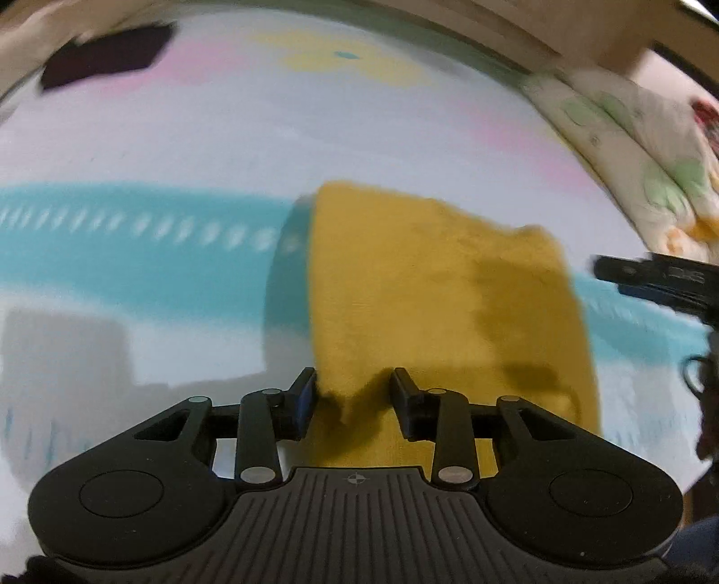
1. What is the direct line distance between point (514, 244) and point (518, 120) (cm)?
About 47.4 centimetres
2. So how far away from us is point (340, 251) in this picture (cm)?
About 17.2 centimetres
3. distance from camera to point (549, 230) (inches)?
About 12.2 inches
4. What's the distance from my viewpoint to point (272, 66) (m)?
About 0.351 metres
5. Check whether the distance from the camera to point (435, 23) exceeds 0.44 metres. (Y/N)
Y
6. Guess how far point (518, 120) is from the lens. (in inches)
About 20.7 inches
